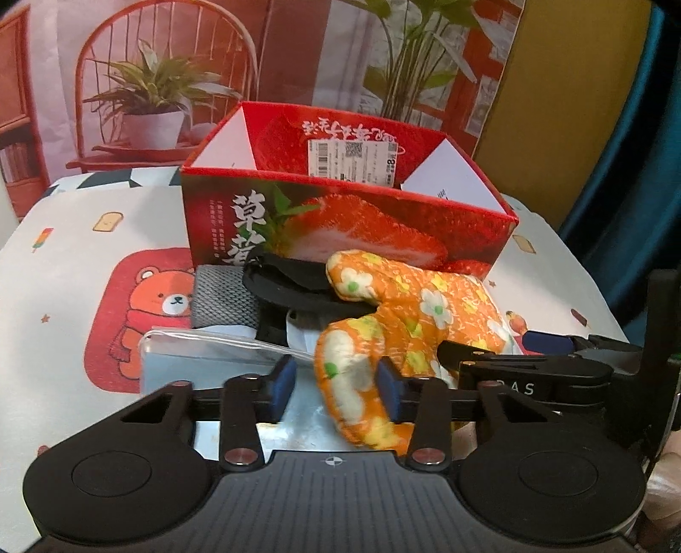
What distance is the surface at x=113, y=80 from the camera at? Reply in plain English.
Answer: The surface at x=113, y=80 sits 0.414m from the camera.
What distance is the surface at x=134, y=446 from the camera at? Reply in plain English.
Answer: The surface at x=134, y=446 sits 0.055m from the camera.
What distance is the surface at x=542, y=183 from the camera at? Reply in plain English.
Answer: The surface at x=542, y=183 sits 0.612m from the camera.
What distance is the surface at x=514, y=477 from the camera at? Reply in plain English.
Answer: The surface at x=514, y=477 sits 0.048m from the camera.
What distance is the surface at x=572, y=195 from the camera at? Reply in plain English.
Answer: The surface at x=572, y=195 sits 0.577m from the camera.
What distance is the surface at x=349, y=430 from the camera at? Reply in plain English.
Answer: The surface at x=349, y=430 sits 0.143m from the camera.
